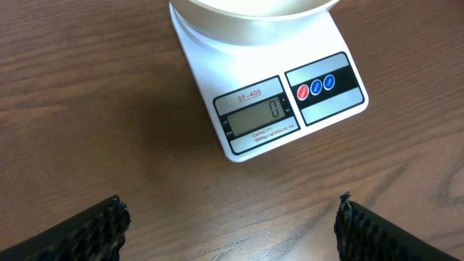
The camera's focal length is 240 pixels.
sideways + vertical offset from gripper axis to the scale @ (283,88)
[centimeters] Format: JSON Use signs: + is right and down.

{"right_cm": 4.6, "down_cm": -1.1}

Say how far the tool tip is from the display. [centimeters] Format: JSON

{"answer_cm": 13.5}

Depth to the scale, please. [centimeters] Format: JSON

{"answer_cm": 22.1}

